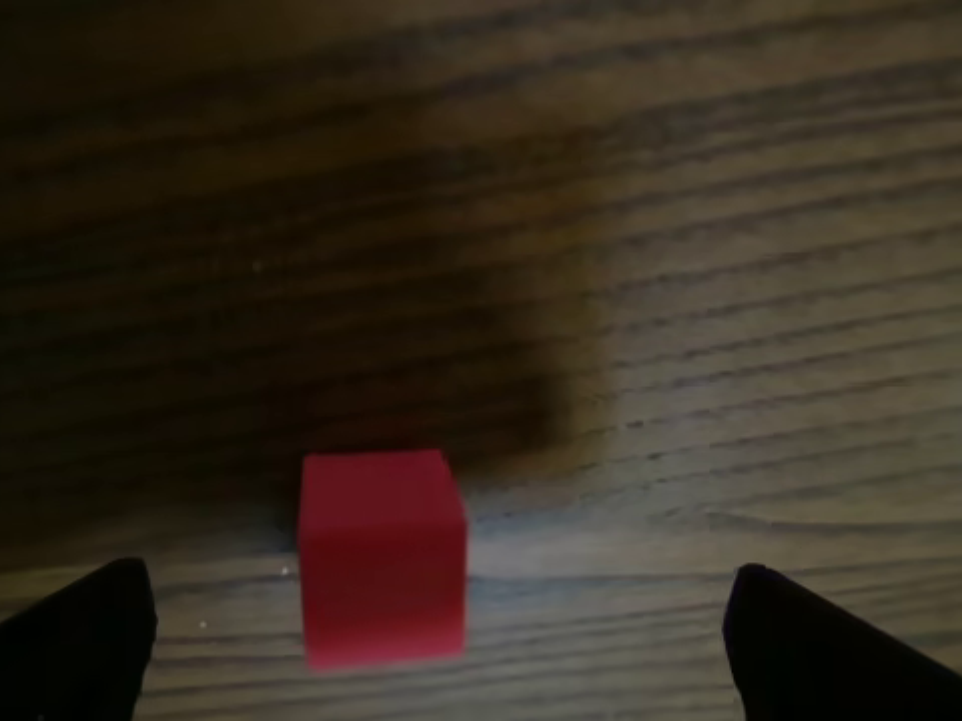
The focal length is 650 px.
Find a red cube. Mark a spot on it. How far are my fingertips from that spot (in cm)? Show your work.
Where the fingertips would meet: at (433, 601), depth: about 9.7 cm
Red cube: at (385, 521), depth: about 9.8 cm
Ahead = object depth - fingertip depth = 9.8 - 9.7 = 0.1 cm
Right of the fingertips: about -0.7 cm
Down from the fingertips: about -1.2 cm
Total distance = sqrt(ahead^2 + right^2 + down^2) = sqrt(0.1^2 + (-0.7)^2 + (-1.2)^2) = 1.4 cm
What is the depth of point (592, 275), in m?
0.12
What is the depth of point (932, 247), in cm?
13.1
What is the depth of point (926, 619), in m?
0.15
